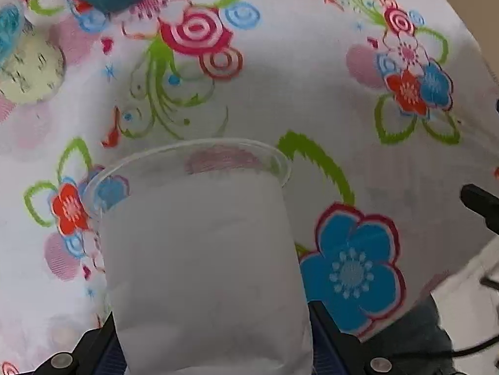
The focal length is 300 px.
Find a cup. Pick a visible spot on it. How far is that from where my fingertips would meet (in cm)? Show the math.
Where the fingertips would meet: at (218, 302), depth ≈ 13.1 cm
Cup: at (208, 302), depth ≈ 8.4 cm
Ahead = object depth - fingertip depth = 8.4 - 13.1 = -4.7 cm
Right of the fingertips ≈ -0.3 cm
Down from the fingertips ≈ -1.2 cm
Straight-line distance = sqrt(ahead^2 + right^2 + down^2) = sqrt((-4.7)^2 + (-0.3)^2 + (-1.2)^2) = 4.9 cm
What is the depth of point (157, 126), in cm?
20.1
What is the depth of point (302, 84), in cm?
18.8
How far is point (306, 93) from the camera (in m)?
0.188
